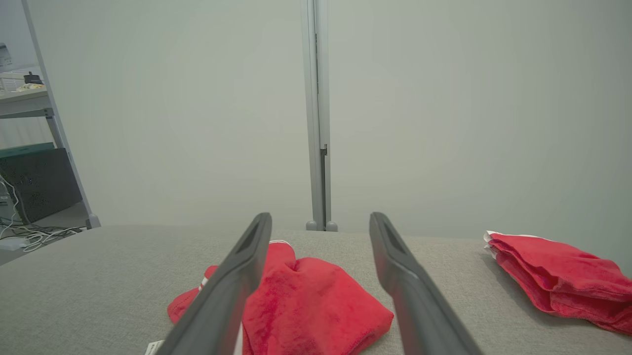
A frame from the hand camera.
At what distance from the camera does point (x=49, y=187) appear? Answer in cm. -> About 175.4 cm
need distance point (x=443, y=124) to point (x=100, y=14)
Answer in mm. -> About 1130 mm
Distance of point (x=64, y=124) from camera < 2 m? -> Yes
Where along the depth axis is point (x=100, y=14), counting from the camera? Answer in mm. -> About 747 mm
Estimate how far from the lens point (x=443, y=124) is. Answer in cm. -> About 67.9 cm
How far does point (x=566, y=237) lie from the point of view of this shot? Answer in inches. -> About 27.3 in
